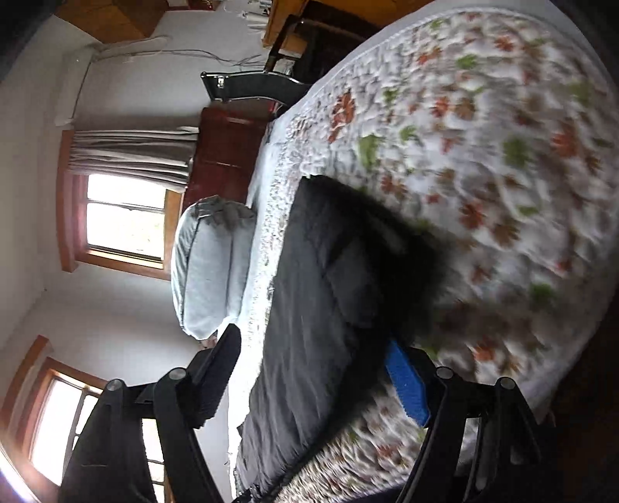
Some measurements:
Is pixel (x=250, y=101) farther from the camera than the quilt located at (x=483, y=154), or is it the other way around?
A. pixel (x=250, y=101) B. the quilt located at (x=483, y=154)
A

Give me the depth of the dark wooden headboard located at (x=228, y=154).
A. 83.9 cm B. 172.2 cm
B

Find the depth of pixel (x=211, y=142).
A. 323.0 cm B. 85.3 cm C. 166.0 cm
C

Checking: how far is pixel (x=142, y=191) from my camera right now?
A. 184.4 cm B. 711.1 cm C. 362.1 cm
A

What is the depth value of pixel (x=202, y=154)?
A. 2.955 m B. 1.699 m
B

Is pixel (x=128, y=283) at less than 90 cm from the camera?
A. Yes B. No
B

